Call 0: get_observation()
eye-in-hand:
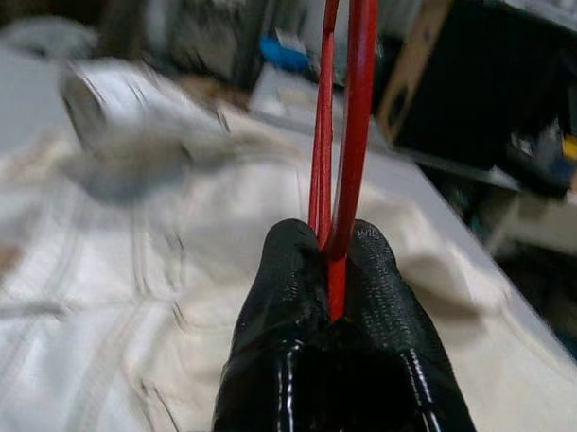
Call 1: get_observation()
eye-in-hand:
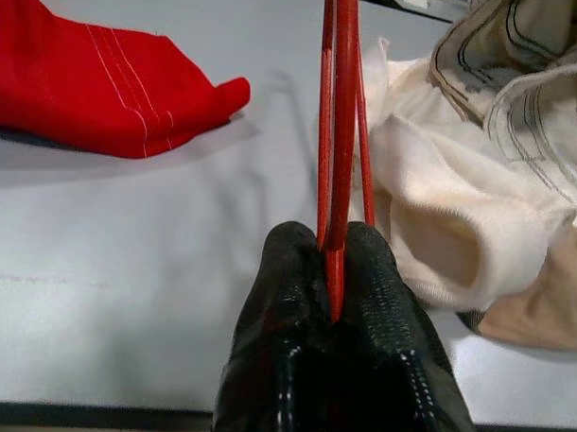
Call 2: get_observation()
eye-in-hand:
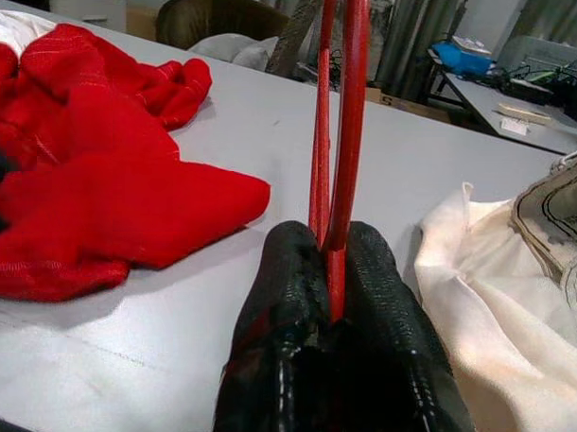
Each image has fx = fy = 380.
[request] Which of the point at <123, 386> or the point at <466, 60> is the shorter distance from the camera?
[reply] The point at <123, 386>
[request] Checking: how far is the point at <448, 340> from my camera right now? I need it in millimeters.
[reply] ~175 mm
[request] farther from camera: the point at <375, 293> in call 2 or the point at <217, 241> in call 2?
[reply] The point at <217, 241> in call 2
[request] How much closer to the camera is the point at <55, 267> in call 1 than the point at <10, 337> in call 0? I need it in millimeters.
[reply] 55 mm
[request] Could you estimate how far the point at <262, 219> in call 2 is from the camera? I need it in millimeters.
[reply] ~305 mm
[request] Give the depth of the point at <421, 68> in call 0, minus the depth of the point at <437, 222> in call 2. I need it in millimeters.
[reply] 515 mm
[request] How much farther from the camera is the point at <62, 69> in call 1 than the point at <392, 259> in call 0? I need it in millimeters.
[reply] 145 mm
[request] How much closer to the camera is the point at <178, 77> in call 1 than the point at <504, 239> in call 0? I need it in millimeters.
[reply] 687 mm
